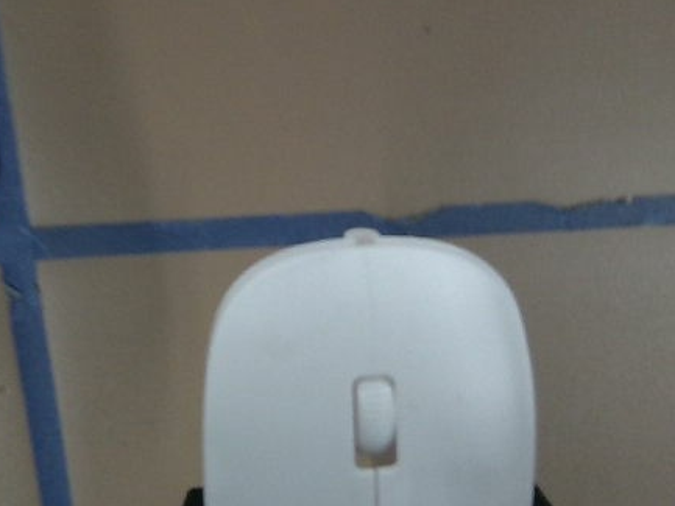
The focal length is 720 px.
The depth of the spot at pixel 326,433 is 140mm.
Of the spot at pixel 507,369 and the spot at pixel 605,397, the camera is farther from the spot at pixel 605,397.
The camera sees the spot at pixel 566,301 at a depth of 233mm.
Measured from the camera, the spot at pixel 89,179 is 200mm away.
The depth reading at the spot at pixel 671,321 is 241mm.
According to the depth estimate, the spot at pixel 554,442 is 249mm from the camera.
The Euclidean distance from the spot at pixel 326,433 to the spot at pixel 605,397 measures 142mm.
